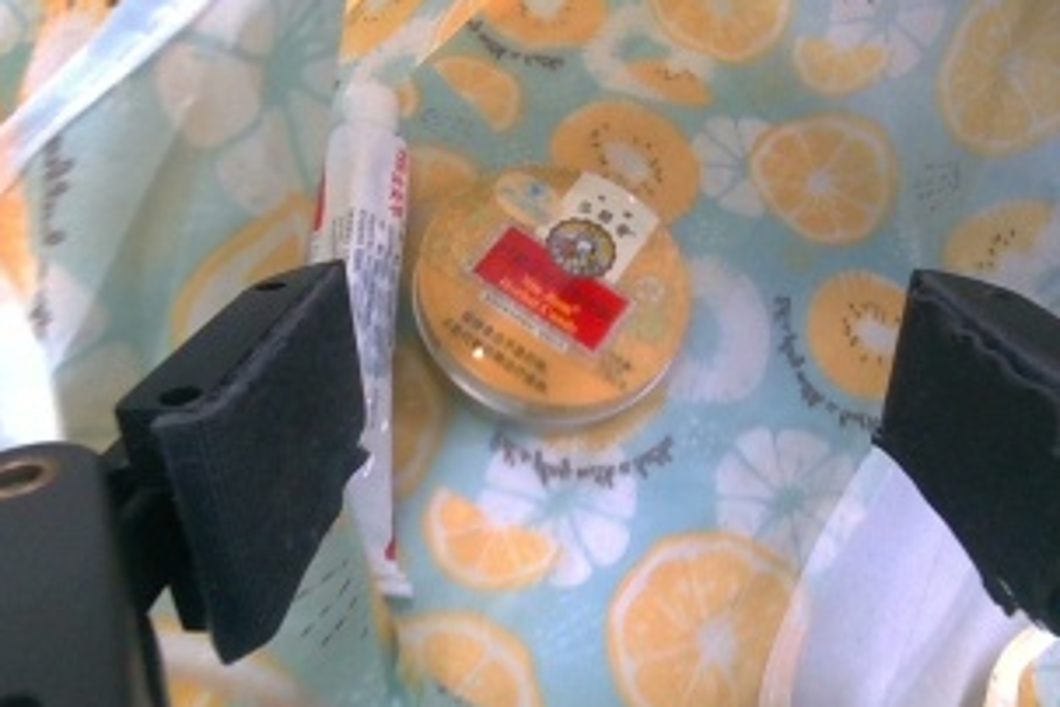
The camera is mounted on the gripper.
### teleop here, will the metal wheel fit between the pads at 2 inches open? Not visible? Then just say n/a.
n/a

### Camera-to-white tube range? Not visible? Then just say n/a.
7.4 inches

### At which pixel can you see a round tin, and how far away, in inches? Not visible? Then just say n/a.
(550, 292), 7.5 inches

